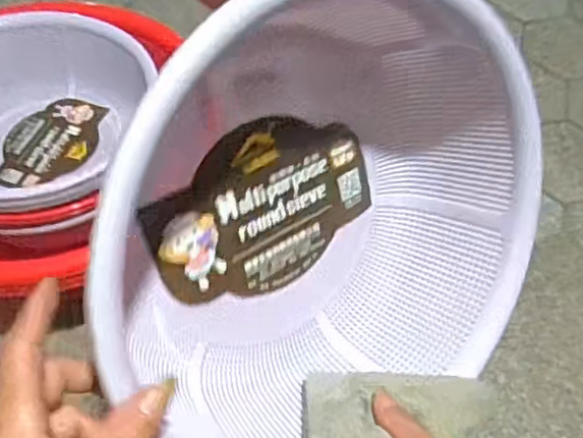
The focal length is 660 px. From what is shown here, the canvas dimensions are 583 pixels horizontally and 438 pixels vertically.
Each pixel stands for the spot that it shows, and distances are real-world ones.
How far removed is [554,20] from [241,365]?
112.0cm

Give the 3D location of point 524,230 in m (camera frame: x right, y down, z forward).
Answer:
(0.181, 0.009, 0.507)

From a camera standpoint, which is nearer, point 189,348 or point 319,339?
point 189,348

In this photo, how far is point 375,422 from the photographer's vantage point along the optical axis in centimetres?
48.5

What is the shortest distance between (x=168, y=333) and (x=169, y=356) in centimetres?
1.7

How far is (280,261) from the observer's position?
52.1 centimetres

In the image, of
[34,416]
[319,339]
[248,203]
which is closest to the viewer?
[34,416]

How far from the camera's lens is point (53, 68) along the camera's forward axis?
1.034 m

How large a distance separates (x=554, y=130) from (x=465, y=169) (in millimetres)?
760

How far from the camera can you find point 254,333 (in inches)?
20.66

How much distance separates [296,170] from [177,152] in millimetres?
100

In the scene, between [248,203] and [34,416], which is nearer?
[34,416]

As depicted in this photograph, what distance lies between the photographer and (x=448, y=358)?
0.527 meters

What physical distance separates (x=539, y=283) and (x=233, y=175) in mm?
625

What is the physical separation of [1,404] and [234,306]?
213 millimetres

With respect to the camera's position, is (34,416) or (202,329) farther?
(202,329)

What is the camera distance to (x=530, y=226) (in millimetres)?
505

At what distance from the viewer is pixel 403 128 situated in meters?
0.534

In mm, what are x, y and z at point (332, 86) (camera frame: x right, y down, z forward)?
(31, -100, 501)

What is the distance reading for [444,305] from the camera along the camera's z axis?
539 mm

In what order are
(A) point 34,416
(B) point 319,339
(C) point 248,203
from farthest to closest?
(B) point 319,339
(C) point 248,203
(A) point 34,416

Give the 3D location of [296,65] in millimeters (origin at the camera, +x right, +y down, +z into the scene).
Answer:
(4, -110, 478)

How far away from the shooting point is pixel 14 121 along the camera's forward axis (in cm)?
102.5
